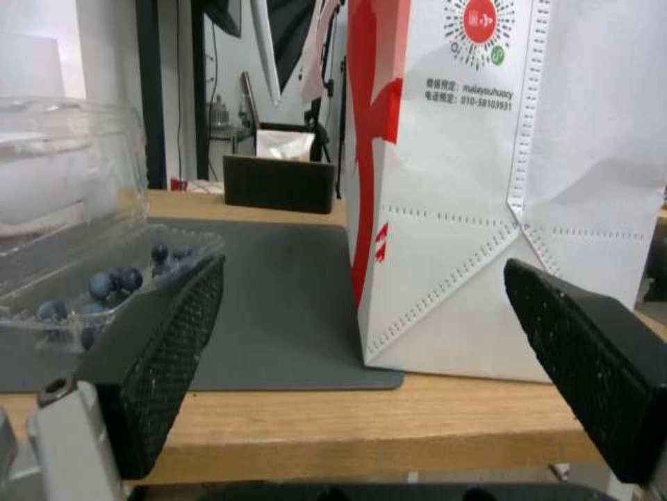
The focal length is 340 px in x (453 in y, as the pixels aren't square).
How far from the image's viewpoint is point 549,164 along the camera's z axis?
0.22 metres

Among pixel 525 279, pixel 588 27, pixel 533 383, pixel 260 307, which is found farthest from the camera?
pixel 260 307

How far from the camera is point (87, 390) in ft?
0.21

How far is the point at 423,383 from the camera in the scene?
0.25 metres

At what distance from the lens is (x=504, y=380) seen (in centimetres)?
25.1

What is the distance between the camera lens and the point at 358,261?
299 millimetres

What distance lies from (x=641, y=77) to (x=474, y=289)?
13.8cm

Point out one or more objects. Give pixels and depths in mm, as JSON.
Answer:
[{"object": "container", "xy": [97, 281], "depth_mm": 311}, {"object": "bag", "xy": [499, 181], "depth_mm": 220}]

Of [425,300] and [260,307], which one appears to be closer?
[425,300]

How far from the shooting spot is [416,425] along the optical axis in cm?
21.1

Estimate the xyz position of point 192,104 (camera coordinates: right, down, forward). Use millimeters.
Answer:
(-570, -443, 1346)

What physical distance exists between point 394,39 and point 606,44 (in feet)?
0.42

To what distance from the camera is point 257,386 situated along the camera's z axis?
0.770ft

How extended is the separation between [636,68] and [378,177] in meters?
0.16

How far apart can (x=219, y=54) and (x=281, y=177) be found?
84.68 inches

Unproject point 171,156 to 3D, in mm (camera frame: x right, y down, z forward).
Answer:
(-519, -226, 1073)

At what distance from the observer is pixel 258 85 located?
2600 mm
